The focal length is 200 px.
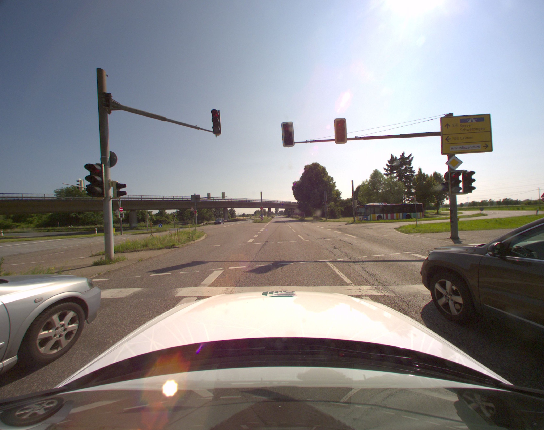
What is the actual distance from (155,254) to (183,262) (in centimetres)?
264

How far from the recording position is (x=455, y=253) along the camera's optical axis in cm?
276

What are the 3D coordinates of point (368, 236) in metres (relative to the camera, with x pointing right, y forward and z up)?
(5.82, 12.84, -1.42)

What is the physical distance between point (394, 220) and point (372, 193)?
16.9 m

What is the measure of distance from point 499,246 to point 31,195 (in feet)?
184

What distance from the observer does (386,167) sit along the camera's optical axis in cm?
6090

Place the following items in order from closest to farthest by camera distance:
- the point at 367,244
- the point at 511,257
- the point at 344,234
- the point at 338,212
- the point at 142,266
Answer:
the point at 511,257
the point at 142,266
the point at 367,244
the point at 344,234
the point at 338,212

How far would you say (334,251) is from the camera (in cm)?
824

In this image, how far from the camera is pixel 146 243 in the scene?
1072 cm

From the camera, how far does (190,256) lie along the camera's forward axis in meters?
7.89

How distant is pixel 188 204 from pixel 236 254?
57447 mm

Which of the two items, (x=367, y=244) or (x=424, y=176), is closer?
(x=367, y=244)

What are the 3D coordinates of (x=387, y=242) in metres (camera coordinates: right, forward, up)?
(5.59, 10.19, -1.43)

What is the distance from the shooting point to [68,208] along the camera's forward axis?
1612 inches

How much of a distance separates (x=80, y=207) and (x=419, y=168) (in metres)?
79.5

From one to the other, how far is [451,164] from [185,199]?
56.3 metres

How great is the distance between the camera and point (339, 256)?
7.35 metres

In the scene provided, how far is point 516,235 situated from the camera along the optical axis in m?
2.29

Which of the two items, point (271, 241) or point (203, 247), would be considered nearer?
point (203, 247)

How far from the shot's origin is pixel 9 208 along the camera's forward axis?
117 ft

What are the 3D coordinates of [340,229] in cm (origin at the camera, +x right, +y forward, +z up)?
(613, 1914, -146)

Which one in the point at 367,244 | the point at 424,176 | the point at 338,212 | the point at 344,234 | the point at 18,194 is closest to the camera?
the point at 367,244

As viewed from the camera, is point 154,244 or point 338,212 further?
point 338,212
